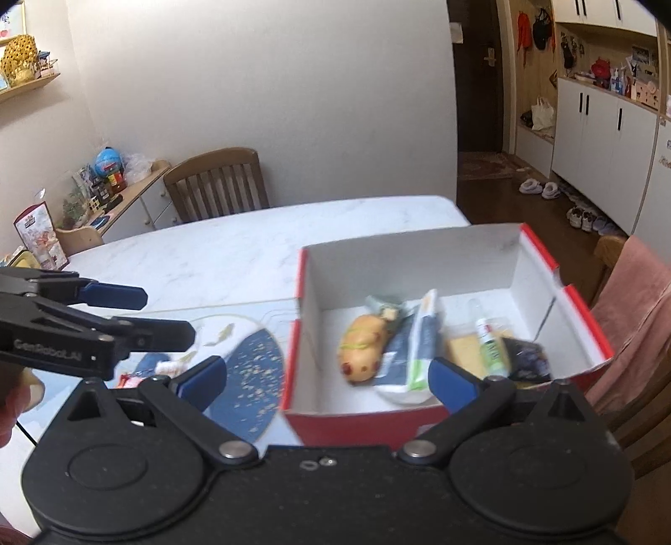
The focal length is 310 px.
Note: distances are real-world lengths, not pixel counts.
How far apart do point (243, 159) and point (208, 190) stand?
0.257 m

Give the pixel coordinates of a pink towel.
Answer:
(637, 315)

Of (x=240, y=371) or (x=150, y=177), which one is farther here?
(x=150, y=177)

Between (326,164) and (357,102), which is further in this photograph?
(326,164)

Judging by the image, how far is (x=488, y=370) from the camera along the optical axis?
279 mm

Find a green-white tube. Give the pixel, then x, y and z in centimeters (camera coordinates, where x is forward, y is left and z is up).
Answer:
(490, 343), at (29.0, -16.7, -5.9)

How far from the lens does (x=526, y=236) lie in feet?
1.064

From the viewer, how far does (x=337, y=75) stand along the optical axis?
1031 mm

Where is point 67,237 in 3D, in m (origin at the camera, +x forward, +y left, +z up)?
(0.760, 0.877, 0.164)

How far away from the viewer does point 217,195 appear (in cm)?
131.5

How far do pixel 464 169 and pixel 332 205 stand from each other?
230.4 centimetres

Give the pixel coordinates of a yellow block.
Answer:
[461,348]

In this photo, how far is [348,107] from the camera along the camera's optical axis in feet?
3.685

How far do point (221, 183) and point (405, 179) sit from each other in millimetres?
829

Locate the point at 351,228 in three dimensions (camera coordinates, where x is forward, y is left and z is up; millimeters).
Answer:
(583, -40, 109)

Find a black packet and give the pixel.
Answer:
(528,356)

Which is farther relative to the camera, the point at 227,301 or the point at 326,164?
the point at 326,164

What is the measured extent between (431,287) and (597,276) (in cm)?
43.5

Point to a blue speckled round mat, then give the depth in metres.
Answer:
(256, 372), 0.373 metres

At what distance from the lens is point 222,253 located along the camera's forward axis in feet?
1.957

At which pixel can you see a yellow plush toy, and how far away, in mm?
(362, 350), 322 mm

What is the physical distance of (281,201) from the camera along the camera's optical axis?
1.397 m

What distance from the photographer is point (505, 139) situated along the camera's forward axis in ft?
8.246
